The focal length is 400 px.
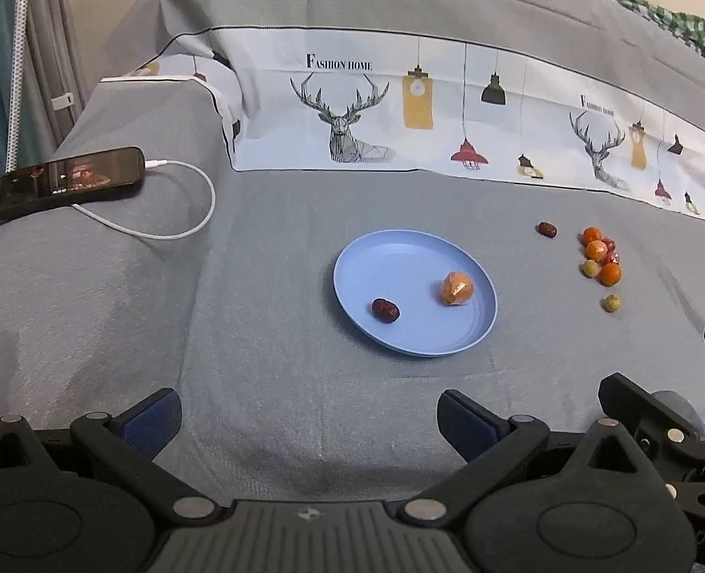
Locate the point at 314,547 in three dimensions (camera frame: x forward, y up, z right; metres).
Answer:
(0.050, -0.039, -0.005)

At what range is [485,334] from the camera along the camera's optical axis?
41.6 cm

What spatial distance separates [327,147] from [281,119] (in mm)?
103

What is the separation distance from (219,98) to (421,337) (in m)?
0.451

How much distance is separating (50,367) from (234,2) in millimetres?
683

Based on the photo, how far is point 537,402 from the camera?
15.15 inches

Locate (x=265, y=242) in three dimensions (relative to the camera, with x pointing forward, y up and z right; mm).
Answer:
(512, 59, -115)

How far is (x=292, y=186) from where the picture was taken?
609mm

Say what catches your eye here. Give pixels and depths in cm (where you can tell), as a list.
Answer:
- blue plate [409, 347]: 41.7 cm
- dark red date [385, 311]: 43.2 cm
- patterned white band [430, 113]
- white cable [173, 237]
- phone [67, 188]: 27.9 cm
- wrapped orange [455, 288]: 44.9 cm

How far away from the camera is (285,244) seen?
51.4 centimetres

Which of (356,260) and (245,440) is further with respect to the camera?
(356,260)

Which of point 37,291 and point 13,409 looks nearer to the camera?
point 13,409

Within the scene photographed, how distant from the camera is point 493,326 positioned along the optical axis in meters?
0.453

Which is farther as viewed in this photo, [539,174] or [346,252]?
[539,174]

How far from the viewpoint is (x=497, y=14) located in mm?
622

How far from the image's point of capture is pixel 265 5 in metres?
0.579

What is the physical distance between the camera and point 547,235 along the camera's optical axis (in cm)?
59.4

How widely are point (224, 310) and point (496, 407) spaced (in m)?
0.314
